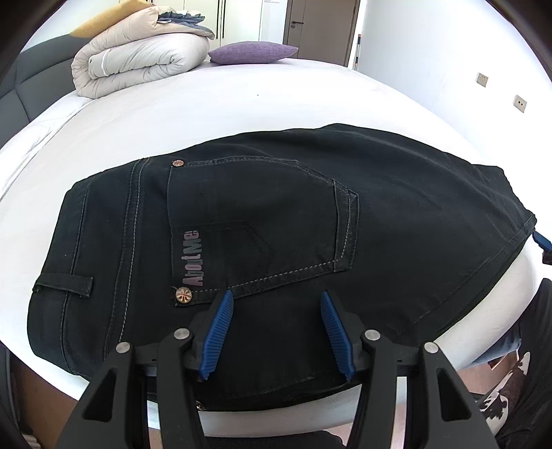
Estimate depth: the white bed at pixel (241, 99). Answer in meters. No need to be exact. About 0.33 m.
depth of the spot at (345, 350)
Answer in meters. No need to be exact. About 0.07 m.
Which one's further back, the spot at (229, 302) or the spot at (348, 208)? The spot at (348, 208).
Hey, which is nearer the camera, the spot at (180, 84) or the spot at (260, 291)? The spot at (260, 291).
